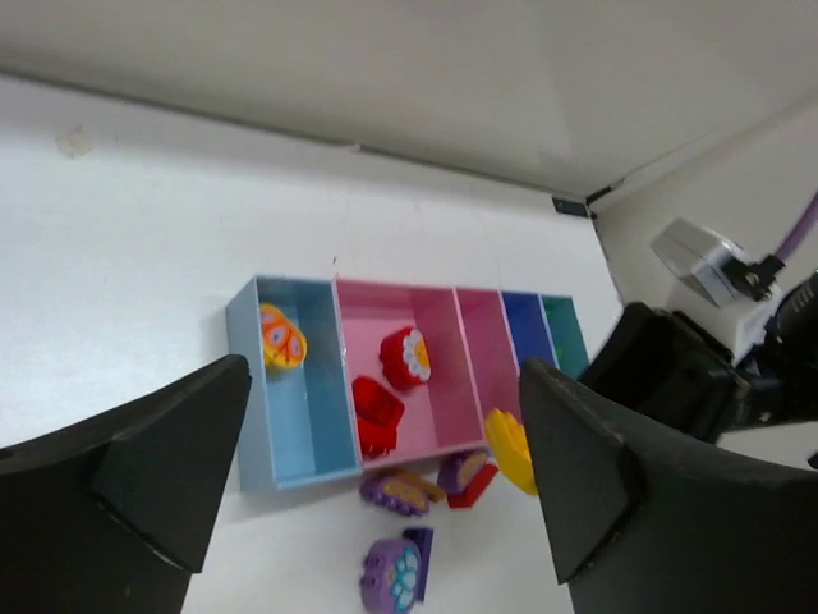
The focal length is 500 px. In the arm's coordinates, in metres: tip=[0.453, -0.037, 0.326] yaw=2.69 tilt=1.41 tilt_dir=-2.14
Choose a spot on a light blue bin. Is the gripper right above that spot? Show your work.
Light blue bin: at (299, 435)
Going straight down, the gripper lands at: (148, 488)
Error right in the image ≈ 0.116 m
Error up in the image ≈ 0.056 m
Image right, in the arm's axes = (cos(yaw), sin(yaw)) = (cos(2.69), sin(2.69)) = (-0.900, 0.436)
Image up, in the arm's axes = (-sin(yaw), cos(yaw)) = (-0.436, -0.900)
Move = error right · image right + error up · image up = 0.116 · (-0.900, 0.436) + 0.056 · (-0.436, -0.900) = (-0.129, 0.000) m
Goal = tip + move = (0.453, -0.037) + (-0.129, 0.000) = (0.324, -0.037) m
Distance to move = √((-0.129)² + 0.000²) = 0.129 m
Lined up (within 0.02 m)? 0.129 ≥ 0.02, so no
